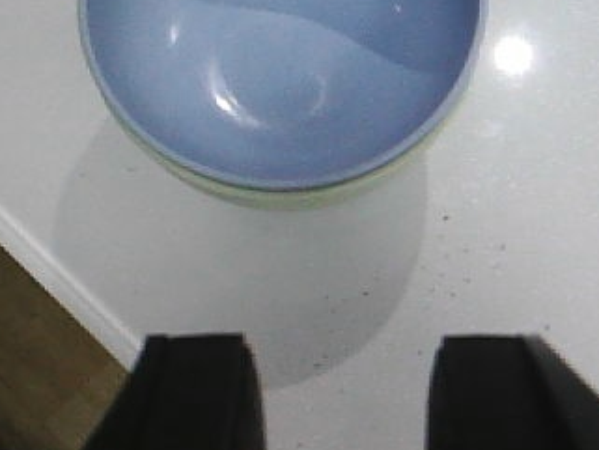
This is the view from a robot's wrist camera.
How far from the point at 262,161 is the point at 441,286?
Options: 0.009 m | 0.080 m | 0.039 m | 0.019 m
0.080 m
Which of the point at 351,23 and the point at 99,441 is the camera farther from?
Options: the point at 351,23 | the point at 99,441
the point at 351,23
Let me know the depth of the point at 73,234.
Options: 0.349 m | 0.495 m
0.349 m
Between the point at 575,114 and the point at 471,51, which is nearer the lens?
Options: the point at 575,114 | the point at 471,51
the point at 471,51
Tell me how far into the scene the point at 262,161 sits, measured from the camera.
Options: 1.313 m | 0.664 m | 0.336 m | 0.170 m
0.336 m
How far is the point at 441,286 from where the picture was taken?
Options: 0.220 m | 0.143 m | 0.338 m | 0.520 m
0.338 m
Using depth, how far is the point at 73,234 from the point at 99,441?
Options: 0.156 m | 0.262 m
0.262 m
